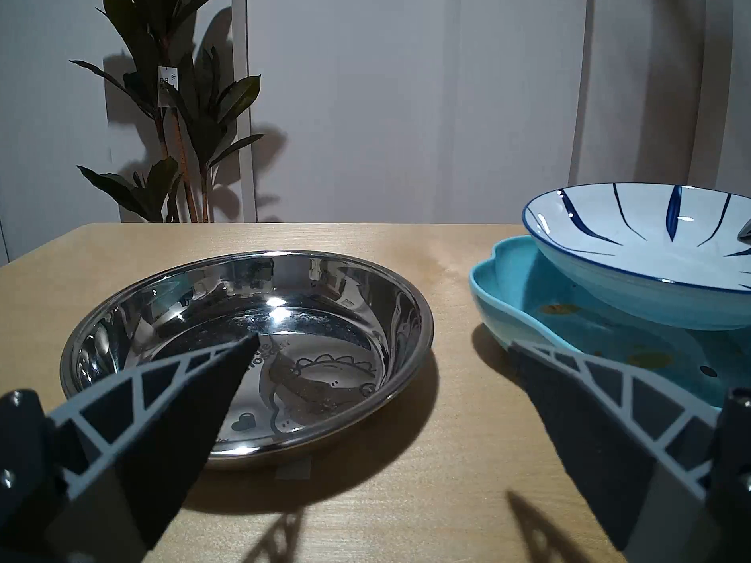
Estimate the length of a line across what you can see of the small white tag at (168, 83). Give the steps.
Actual size ≈ 12.9 cm
Edges: (168, 67), (168, 108)
Apparent size = 108 - 67 = 41 px
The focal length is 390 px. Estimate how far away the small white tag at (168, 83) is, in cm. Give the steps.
Depth = focal length · actual size / apparent size = 390 · 12.9 / 41 = 122.7 cm
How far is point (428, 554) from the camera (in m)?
0.13
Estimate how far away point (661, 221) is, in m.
0.31
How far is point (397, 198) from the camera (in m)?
1.70
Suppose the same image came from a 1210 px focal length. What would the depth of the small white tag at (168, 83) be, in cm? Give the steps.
Depth = focal length · actual size / apparent size = 1210 · 12.9 / 41 = 380.7 cm
